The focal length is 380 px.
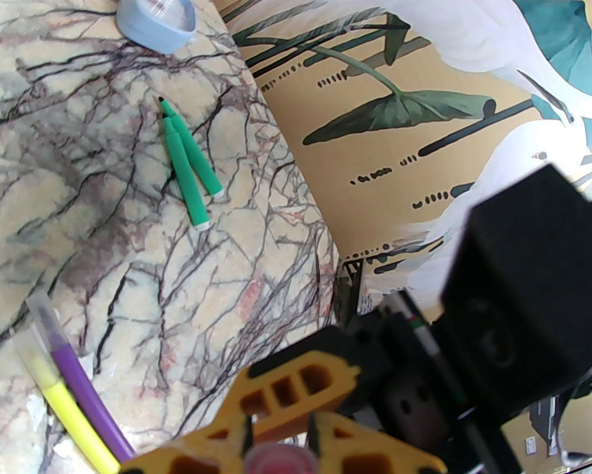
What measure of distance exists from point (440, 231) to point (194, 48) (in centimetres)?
54.5

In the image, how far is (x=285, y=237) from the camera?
1.709 ft

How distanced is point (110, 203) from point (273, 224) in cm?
26.1

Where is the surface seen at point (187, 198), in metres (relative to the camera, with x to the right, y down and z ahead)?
(-0.101, -0.036, 0.345)

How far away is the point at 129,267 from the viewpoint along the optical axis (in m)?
0.269

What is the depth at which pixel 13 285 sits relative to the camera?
17.7cm

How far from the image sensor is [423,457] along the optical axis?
64 millimetres

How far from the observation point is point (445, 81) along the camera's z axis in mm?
576

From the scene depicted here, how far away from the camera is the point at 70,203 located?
233 millimetres

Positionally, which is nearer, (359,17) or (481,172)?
(359,17)

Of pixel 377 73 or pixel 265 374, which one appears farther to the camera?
pixel 377 73

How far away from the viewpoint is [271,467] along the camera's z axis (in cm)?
6.3

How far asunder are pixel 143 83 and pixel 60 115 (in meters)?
0.120

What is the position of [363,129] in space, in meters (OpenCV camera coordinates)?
(0.121, -0.191, 0.650)

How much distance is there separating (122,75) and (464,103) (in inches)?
21.39

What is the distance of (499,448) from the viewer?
10.5 centimetres

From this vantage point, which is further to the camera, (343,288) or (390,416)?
(343,288)

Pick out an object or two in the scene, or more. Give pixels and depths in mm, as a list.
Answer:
- pen cap (282, 470): 62 mm
